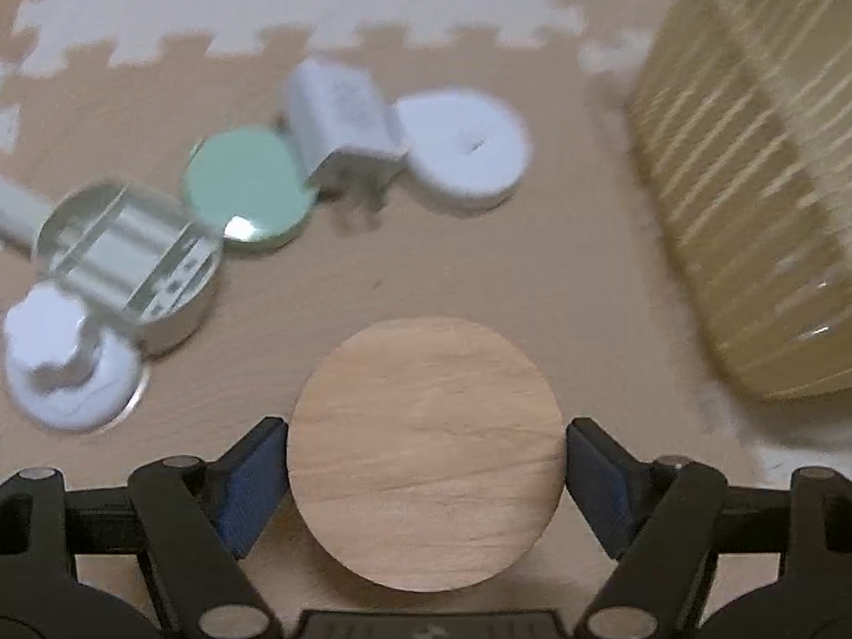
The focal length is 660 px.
Find a round wooden disc. Give the pixel, then the depth in mm. -> (425, 455), 138 mm
please estimate depth for the cream slatted basket
Answer in mm. Leave out the unit. -> 186
Actual length of the white charger, please. Answer in mm. Leave out the unit. -> 63
Give a pixel on a white round puck, and its distance along the optical axis in mm. -> (465, 151), 256 mm
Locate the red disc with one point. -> not in this picture
